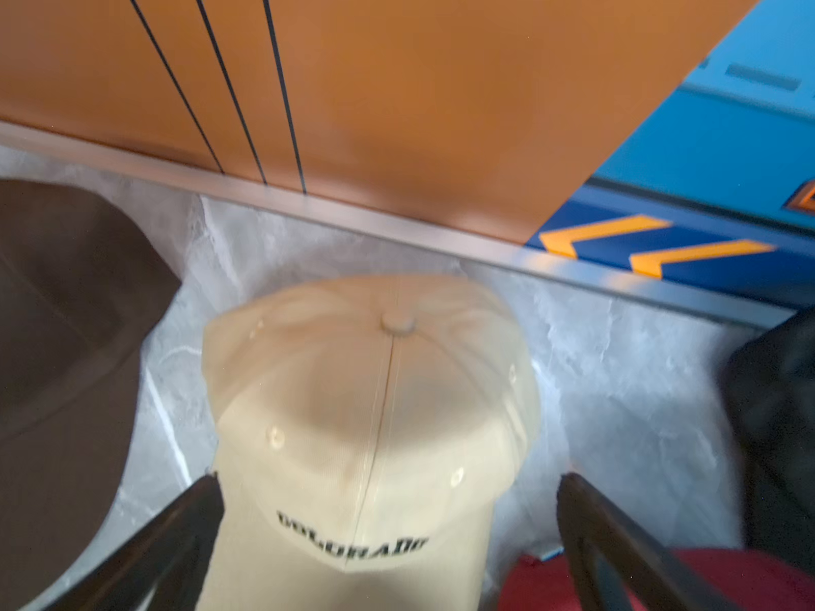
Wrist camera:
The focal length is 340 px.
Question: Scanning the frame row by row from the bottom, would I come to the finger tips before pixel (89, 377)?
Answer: yes

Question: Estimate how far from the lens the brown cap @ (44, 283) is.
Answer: 0.17m

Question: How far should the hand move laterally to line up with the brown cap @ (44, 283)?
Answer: left 0.17m

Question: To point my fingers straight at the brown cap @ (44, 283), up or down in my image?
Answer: up

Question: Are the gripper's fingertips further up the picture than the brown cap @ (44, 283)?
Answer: no

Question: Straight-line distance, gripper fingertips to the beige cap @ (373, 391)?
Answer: 0.05m

